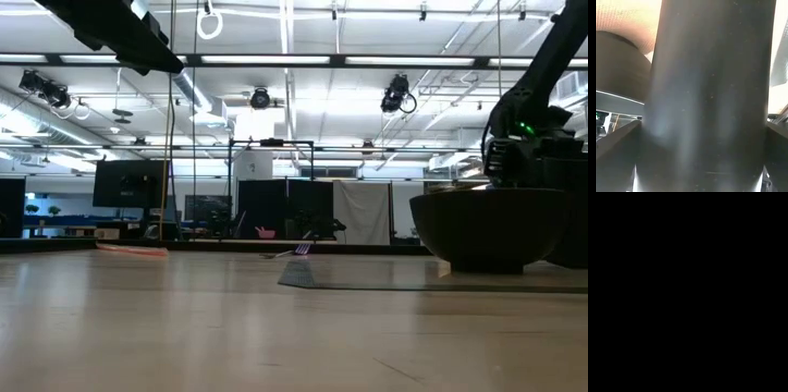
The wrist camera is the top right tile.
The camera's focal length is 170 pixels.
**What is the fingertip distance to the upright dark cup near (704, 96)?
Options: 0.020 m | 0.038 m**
0.038 m

